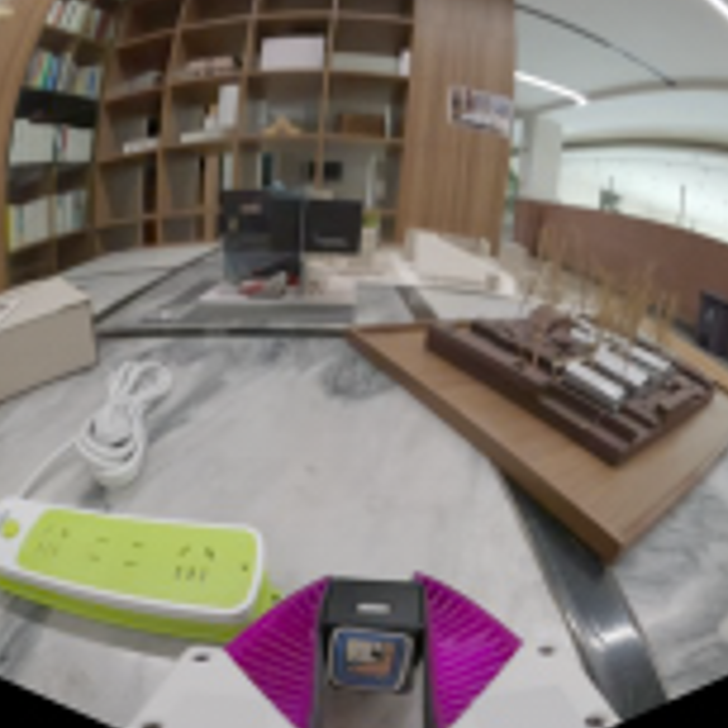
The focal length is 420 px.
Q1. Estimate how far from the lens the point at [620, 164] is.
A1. 203.9 inches

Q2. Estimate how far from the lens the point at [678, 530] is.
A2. 9.7 inches

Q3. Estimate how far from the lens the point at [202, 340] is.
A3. 21.8 inches

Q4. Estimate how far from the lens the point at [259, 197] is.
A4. 30.6 inches

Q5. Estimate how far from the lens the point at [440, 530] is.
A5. 10.0 inches

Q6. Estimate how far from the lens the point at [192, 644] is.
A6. 6.3 inches

